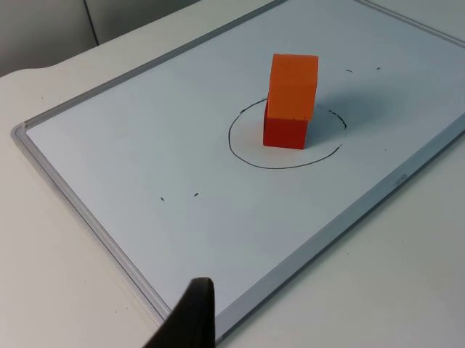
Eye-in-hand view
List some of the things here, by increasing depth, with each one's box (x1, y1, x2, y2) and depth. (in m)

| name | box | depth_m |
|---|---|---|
| orange block | [263, 54, 318, 149] | 0.474 |
| red block | [263, 103, 309, 149] | 0.520 |
| whiteboard | [16, 0, 465, 339] | 0.536 |

